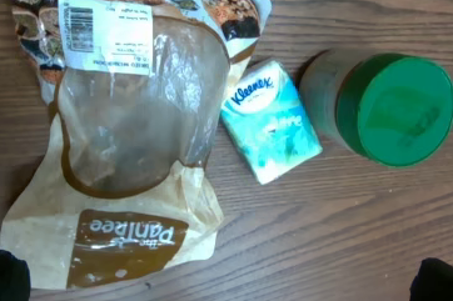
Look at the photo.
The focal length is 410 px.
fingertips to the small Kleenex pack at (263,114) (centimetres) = 18.8
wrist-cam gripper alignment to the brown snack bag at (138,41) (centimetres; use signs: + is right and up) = (-4.3, 1.9)
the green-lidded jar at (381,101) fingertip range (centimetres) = 17.2
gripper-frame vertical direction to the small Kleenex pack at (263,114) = down
